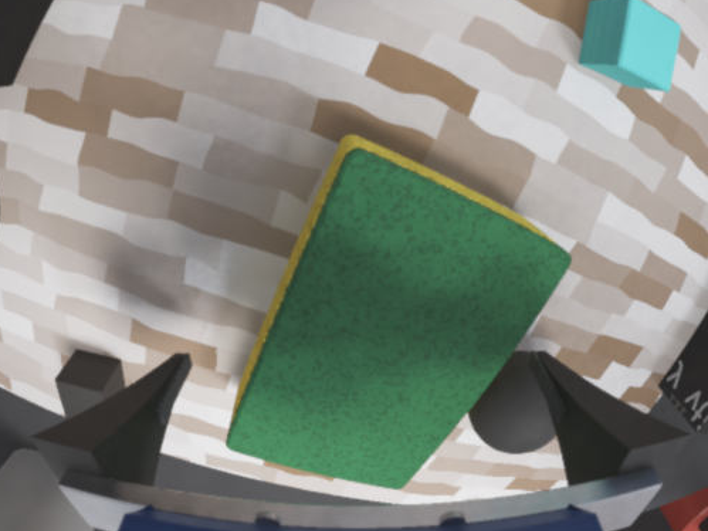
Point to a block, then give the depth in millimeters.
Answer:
(88, 381), 132 millimeters

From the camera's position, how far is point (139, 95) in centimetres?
10.9

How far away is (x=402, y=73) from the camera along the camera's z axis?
11.3 centimetres

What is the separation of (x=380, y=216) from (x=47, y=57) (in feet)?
0.393

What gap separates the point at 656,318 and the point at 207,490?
0.782 feet

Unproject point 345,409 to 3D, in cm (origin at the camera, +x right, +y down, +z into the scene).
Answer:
(-0.2, 4.4, 12.3)

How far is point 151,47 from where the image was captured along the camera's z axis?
10.3 centimetres

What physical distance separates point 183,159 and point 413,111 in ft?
0.234

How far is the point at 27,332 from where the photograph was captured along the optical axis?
14.1 cm

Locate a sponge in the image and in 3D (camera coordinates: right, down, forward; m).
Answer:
(388, 320), at (0.009, 0.014, 0.110)

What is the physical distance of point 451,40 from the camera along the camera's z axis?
0.359 ft

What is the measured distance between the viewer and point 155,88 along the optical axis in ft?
0.357

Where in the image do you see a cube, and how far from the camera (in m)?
(630, 43), 0.089 m

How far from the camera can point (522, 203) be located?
13.3 centimetres

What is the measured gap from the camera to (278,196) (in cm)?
12.6

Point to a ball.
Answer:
(512, 411)

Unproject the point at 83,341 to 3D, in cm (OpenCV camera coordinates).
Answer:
(-11.0, 3.1, 14.4)
